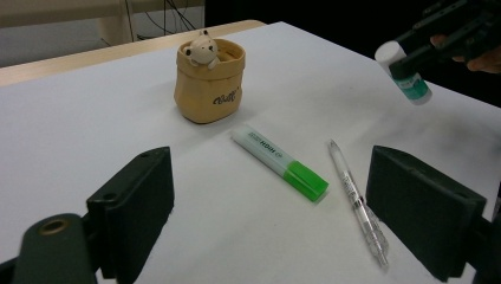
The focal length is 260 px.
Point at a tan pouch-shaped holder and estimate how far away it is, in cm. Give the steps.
Pixel: (207, 92)
Edge pixels: (177, 78), (240, 83)
Size in pixels = sqrt((240 - 177)**2 + (83 - 78)**2) = 63 px
Real size ~ 7.2 cm
Distance = focal length * real size / size in pixels = 260 * 7.2 / 63 = 29.7 cm
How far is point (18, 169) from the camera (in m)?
0.234
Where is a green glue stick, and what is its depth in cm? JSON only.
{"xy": [310, 185], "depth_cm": 24.7}
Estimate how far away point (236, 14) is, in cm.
128.2
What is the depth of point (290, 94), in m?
0.393
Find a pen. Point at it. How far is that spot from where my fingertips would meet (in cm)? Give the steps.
Where the fingertips would meet: pixel (272, 159), depth ~ 11.4 cm
Pen: pixel (375, 238), depth ~ 21.9 cm
Forward = object depth - fingertip depth = 21.9 - 11.4 = 10.5 cm
Right of the fingertips ~ 9.7 cm
Down from the fingertips ~ 7.5 cm
Distance = sqrt(forward**2 + right**2 + down**2) = sqrt(10.5**2 + 9.7**2 + 7.5**2) = 16.1 cm
